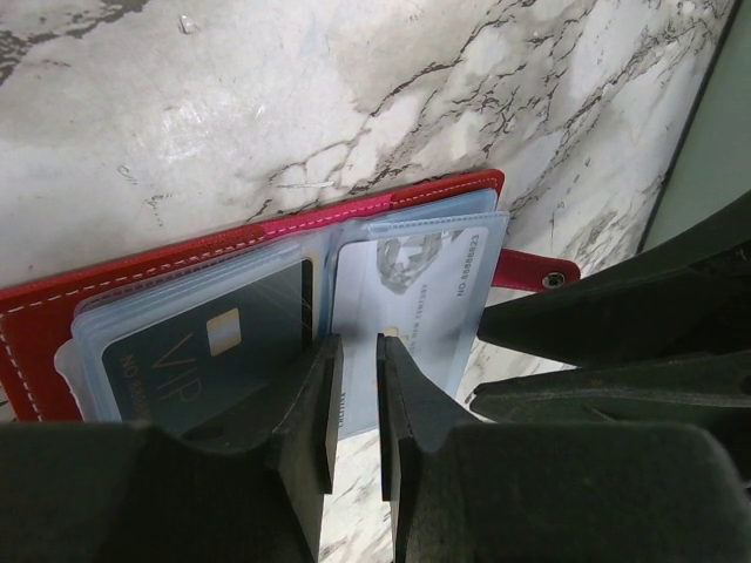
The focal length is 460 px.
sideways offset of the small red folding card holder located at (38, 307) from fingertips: left by 6 cm
